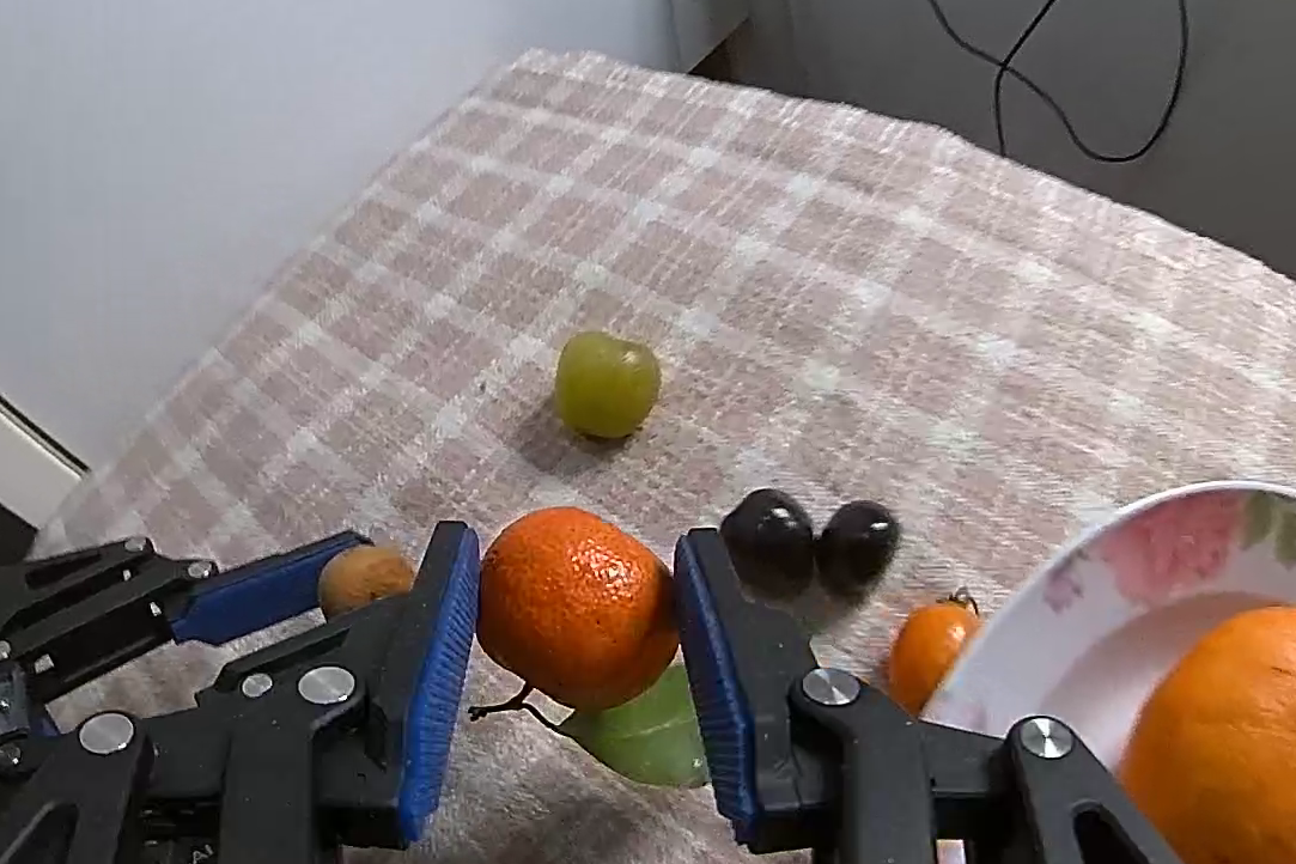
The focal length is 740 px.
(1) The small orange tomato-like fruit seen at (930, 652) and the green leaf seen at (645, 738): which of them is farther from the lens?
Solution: the small orange tomato-like fruit
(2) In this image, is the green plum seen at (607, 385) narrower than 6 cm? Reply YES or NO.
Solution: YES
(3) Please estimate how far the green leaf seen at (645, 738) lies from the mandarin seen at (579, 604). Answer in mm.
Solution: 36 mm
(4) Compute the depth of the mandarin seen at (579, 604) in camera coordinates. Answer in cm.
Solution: 11.2 cm
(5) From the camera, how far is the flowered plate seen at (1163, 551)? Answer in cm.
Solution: 12.8 cm
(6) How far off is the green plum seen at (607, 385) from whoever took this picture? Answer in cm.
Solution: 21.8 cm
